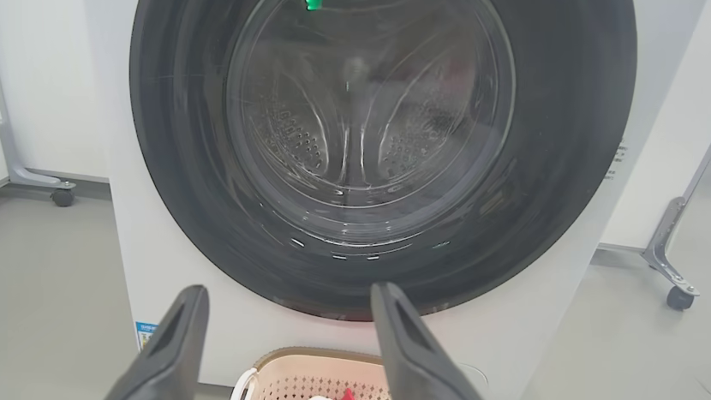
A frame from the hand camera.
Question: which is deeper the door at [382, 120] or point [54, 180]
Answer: point [54, 180]

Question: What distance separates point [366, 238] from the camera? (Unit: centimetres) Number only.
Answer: 52.8

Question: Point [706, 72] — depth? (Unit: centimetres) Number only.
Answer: 106.5

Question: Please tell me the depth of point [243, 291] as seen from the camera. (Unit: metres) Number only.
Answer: 0.548

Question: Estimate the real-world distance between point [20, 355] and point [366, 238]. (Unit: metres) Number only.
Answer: 0.537

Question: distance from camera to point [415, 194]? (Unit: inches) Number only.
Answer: 21.1

